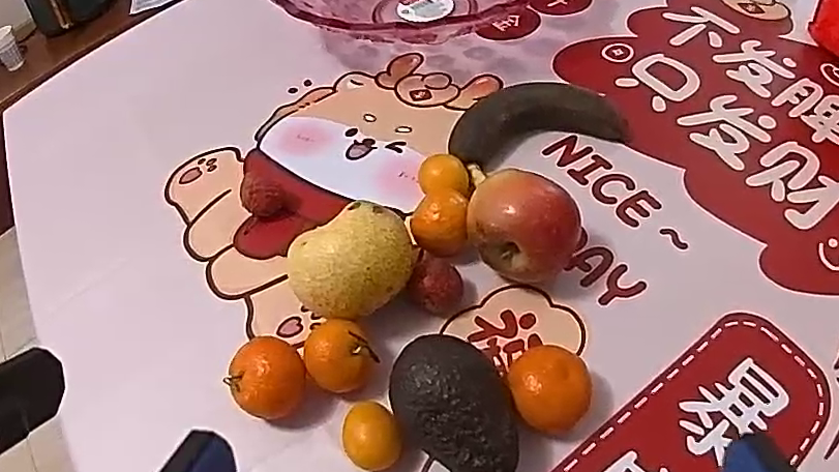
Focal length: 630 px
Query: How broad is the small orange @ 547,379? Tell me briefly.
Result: I'd estimate 1.6 in.
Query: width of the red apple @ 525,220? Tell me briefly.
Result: roughly 2.5 in
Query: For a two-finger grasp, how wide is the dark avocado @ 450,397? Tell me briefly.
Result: Roughly 2.9 in.
